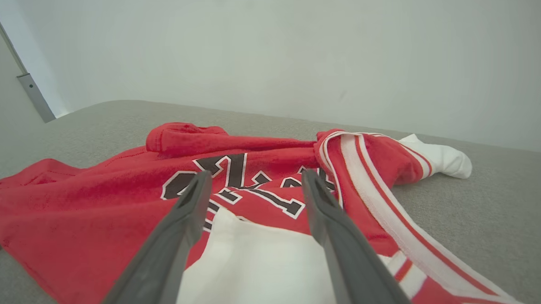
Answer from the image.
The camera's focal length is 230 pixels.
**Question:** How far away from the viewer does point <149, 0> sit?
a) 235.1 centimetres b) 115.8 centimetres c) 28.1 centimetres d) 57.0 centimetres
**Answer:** d)

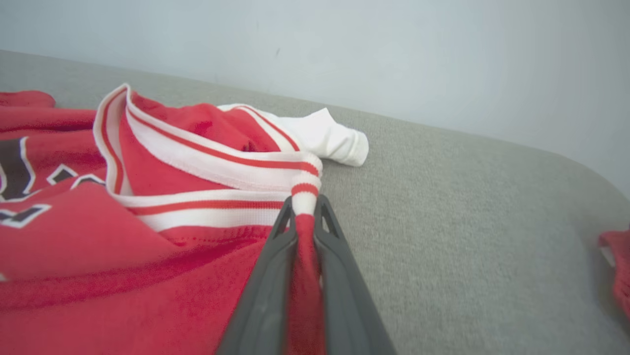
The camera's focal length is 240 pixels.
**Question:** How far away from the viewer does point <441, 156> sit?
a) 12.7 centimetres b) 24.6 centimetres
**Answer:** b)

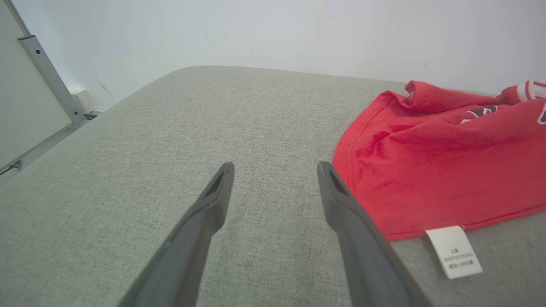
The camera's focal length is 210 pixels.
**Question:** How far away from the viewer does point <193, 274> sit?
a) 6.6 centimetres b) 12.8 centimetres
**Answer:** a)

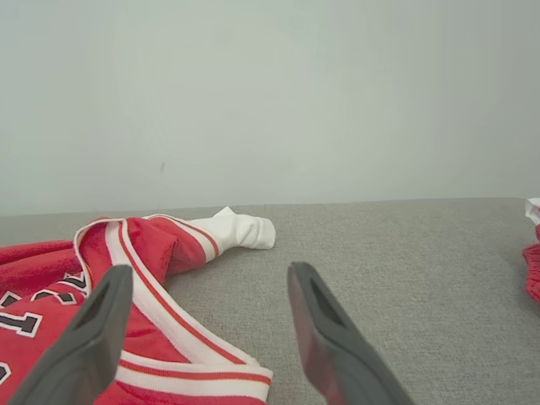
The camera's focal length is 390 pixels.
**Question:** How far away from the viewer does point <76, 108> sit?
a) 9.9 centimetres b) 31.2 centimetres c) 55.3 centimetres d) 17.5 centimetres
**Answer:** c)

